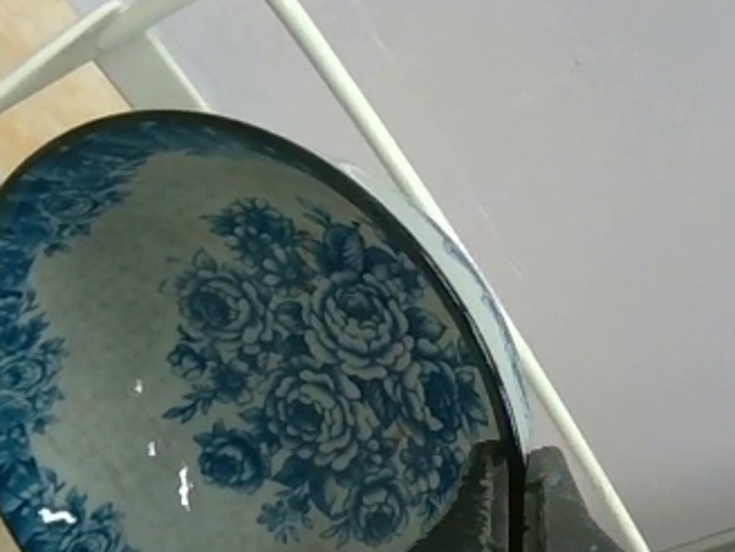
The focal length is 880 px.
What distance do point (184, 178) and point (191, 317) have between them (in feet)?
0.11

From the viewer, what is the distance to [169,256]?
18.3 cm

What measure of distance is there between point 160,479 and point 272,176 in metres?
0.07

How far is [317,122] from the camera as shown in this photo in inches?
17.37

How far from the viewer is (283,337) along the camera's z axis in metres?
0.18

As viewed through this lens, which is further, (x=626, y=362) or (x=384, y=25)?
(x=626, y=362)

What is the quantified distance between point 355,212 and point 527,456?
57 millimetres

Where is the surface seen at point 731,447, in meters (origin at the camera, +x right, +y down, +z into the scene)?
(0.255, 0.120, 0.579)

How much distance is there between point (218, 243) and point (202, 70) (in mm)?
267

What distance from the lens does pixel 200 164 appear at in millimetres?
166

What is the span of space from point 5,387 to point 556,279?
0.36 m

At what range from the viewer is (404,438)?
0.575 feet

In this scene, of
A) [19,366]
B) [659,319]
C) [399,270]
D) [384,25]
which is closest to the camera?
[399,270]

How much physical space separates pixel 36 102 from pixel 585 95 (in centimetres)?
24.0

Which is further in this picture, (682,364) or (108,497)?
(682,364)

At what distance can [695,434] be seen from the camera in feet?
1.88

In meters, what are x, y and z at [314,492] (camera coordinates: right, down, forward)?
(-0.011, 0.046, 0.186)

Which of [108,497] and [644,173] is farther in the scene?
[644,173]

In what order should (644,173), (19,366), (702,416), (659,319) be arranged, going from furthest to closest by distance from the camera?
1. (702,416)
2. (659,319)
3. (644,173)
4. (19,366)

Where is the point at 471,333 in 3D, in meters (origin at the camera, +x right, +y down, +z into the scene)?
(0.016, 0.009, 0.135)

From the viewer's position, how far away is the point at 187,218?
0.579 feet

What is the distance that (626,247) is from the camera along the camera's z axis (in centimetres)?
47.9

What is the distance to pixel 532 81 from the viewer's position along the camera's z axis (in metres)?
0.42
